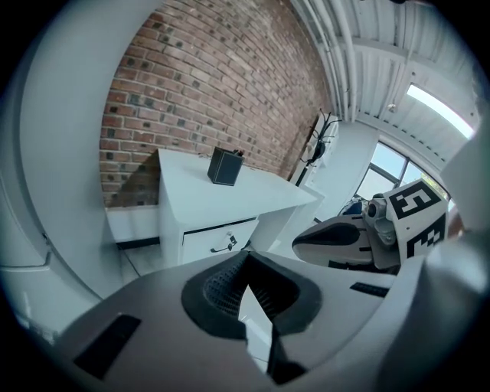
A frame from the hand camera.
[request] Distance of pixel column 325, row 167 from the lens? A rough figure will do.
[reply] Approx. 2385 millimeters
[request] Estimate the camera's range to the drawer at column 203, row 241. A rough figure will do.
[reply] Approx. 316 millimeters
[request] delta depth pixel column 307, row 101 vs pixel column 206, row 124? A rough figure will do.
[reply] Approx. 502 millimeters
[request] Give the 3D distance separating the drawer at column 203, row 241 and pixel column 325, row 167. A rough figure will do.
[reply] Approx. 2963 millimeters
